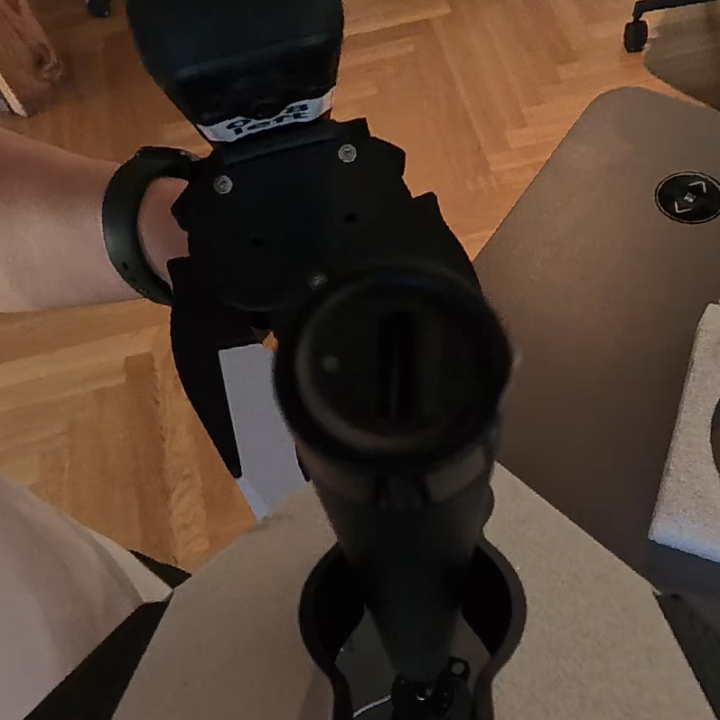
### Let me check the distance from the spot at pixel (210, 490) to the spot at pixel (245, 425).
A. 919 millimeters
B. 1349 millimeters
B

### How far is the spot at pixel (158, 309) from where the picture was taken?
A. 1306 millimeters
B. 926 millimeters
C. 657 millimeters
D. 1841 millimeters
D

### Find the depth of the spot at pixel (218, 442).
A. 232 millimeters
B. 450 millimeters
A

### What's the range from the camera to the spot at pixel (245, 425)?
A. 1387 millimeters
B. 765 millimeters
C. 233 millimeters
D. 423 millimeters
C

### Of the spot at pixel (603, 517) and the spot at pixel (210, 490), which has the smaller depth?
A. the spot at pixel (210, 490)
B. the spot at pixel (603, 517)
B

